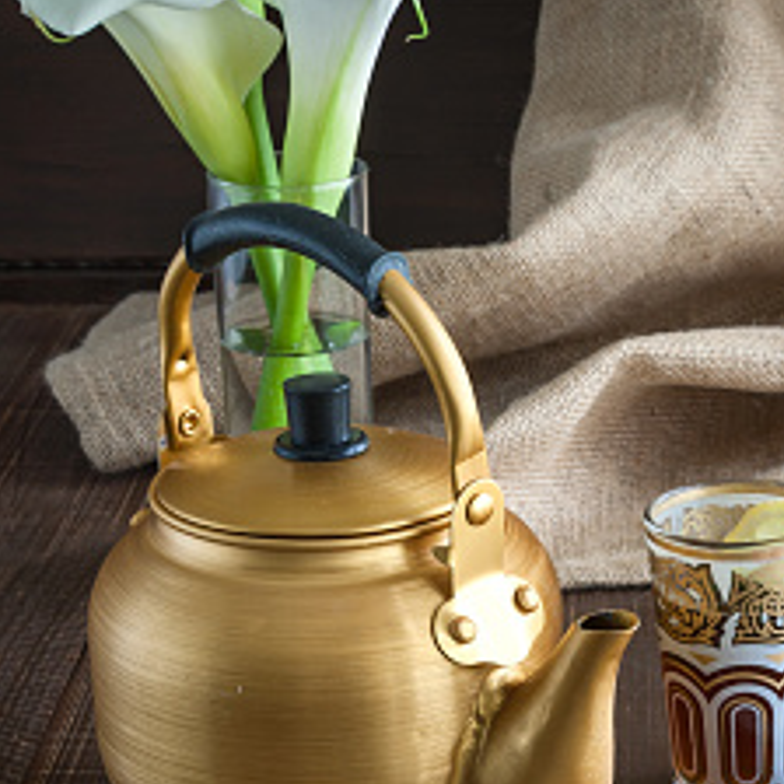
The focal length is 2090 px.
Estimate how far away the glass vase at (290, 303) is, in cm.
108.0
